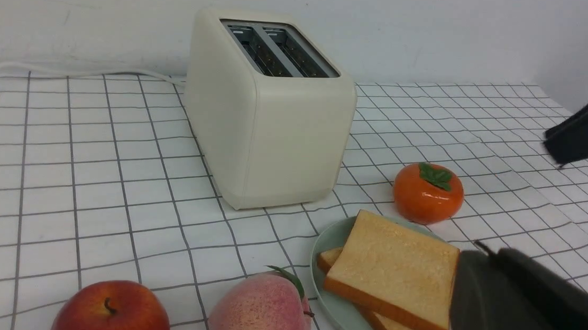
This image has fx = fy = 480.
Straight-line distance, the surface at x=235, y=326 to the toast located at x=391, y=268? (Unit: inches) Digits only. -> 7.0
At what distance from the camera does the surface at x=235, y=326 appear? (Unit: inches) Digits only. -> 13.7
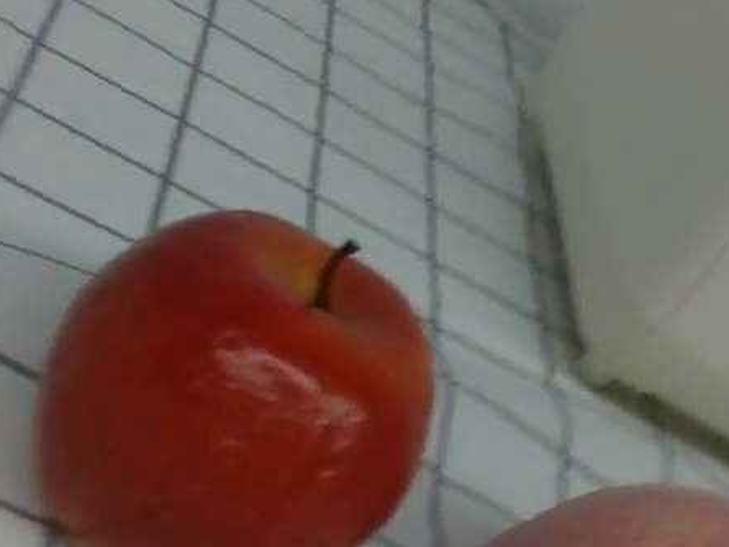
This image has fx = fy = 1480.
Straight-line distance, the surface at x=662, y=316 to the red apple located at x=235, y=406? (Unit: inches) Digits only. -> 8.9
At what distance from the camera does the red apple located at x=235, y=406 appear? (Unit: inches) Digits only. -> 10.7
